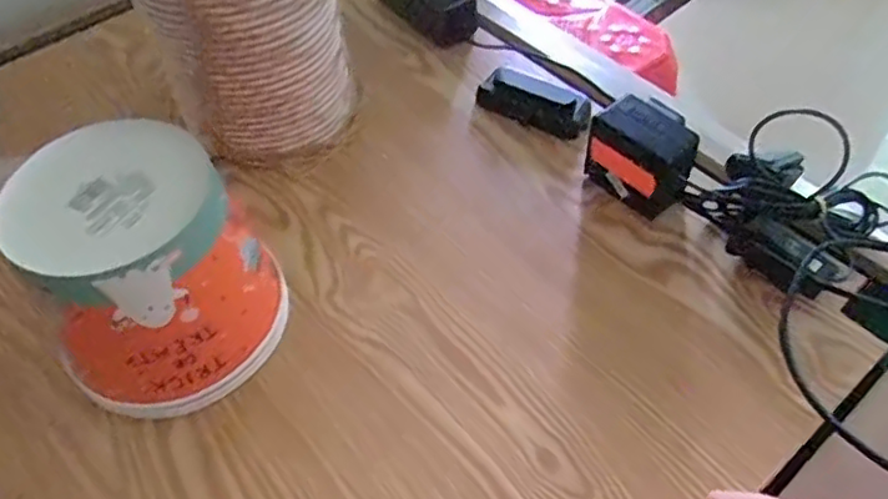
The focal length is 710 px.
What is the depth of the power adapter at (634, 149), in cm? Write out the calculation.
Edges: (592, 118), (687, 182)
Physical size ~ 9.6 cm
Apparent size = sqrt((687 - 592)**2 + (182 - 118)**2) = 115 px
Depth = focal length * physical size / apparent size = 710 * 9.6 / 115 = 59.3 cm
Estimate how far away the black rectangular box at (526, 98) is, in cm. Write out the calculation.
Edges: (479, 84), (587, 124)
Physical size ~ 11.1 cm
Apparent size = sqrt((587 - 479)**2 + (124 - 84)**2) = 115 px
Depth = focal length * physical size / apparent size = 710 * 11.1 / 115 = 68.5 cm
